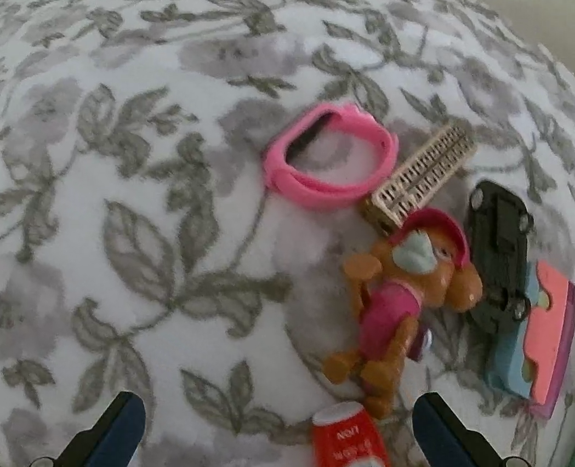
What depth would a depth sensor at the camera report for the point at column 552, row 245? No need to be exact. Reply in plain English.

The picture puts the point at column 552, row 245 at a depth of 16 cm.

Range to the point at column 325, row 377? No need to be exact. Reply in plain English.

The point at column 325, row 377 appears at a camera distance of 13 cm.

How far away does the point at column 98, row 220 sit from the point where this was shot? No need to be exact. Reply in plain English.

From the lens, the point at column 98, row 220 is about 15 cm away.

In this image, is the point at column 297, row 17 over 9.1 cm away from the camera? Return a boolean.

True

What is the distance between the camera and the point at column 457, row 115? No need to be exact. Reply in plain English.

In this image, the depth of the point at column 457, row 115 is roughly 19 cm.

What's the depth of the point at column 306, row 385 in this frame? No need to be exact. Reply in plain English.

The z-distance from the camera to the point at column 306, row 385 is 13 cm.

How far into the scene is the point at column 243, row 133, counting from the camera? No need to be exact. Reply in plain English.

The z-distance from the camera to the point at column 243, row 133 is 17 cm.

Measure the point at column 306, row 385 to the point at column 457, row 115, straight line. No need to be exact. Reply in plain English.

The actual distance between the point at column 306, row 385 and the point at column 457, row 115 is close to 18 cm.

